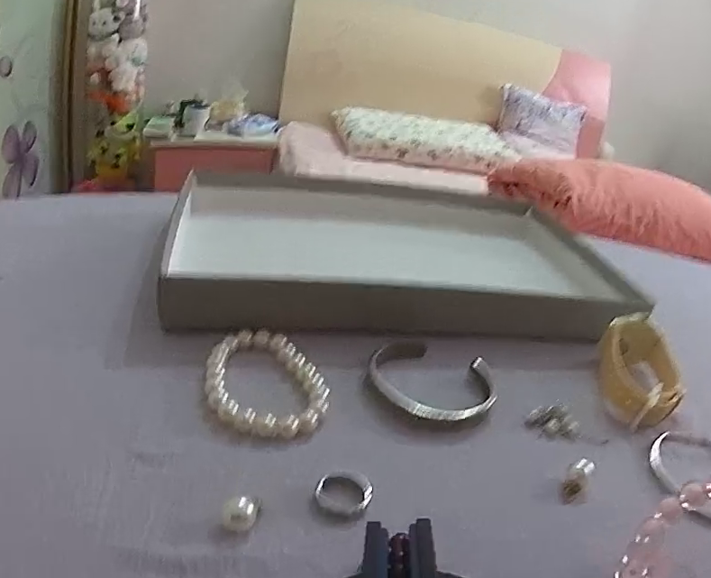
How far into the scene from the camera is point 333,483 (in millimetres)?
214

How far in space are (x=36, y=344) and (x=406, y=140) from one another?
5.782 feet

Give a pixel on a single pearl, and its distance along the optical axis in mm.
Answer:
(239, 511), 185 mm

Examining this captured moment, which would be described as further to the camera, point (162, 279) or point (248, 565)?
point (162, 279)

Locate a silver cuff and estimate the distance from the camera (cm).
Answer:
[432,392], 28.0 cm

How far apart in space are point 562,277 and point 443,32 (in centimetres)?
203.6

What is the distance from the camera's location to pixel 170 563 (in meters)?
0.168

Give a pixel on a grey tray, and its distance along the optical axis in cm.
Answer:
(383,302), 31.2 cm

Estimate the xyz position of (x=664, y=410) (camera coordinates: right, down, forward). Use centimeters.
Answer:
(17.7, 6.3, 27.7)

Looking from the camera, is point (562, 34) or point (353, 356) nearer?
point (353, 356)

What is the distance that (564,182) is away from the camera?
1.339m

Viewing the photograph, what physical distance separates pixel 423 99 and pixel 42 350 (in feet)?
7.285

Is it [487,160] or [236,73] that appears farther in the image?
[236,73]

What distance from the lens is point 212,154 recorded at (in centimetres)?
193.7

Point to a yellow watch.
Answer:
(640, 371)

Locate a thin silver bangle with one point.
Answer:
[667,460]

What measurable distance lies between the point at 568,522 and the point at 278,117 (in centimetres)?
223.3

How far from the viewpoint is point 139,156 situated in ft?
6.510

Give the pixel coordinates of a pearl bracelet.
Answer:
(266, 397)

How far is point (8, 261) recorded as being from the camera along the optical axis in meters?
0.356

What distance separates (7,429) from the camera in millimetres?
211

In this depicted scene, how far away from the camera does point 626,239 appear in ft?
4.264

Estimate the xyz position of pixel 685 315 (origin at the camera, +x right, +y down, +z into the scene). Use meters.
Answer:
(0.302, 0.012, 0.448)
